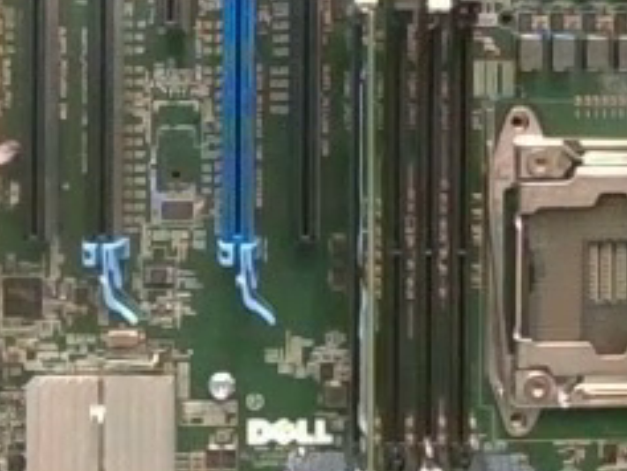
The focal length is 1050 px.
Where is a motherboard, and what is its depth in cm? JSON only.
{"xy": [342, 133], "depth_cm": 32.8}
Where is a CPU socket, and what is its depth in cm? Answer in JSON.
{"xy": [612, 271], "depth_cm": 32.9}
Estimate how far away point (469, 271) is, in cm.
32.7
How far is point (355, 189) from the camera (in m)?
0.33
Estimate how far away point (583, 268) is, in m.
0.33
